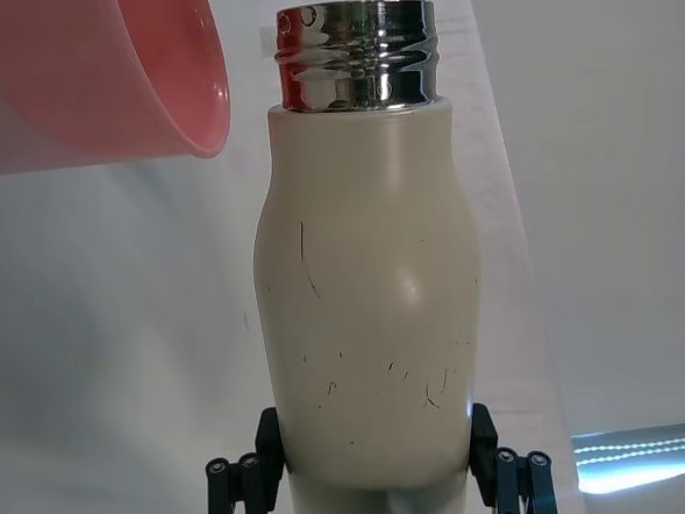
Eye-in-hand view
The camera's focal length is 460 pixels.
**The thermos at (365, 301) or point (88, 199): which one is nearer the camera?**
thermos at (365, 301)

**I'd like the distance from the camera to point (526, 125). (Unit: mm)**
709

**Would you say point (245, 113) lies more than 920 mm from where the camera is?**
No

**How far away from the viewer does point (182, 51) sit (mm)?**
153

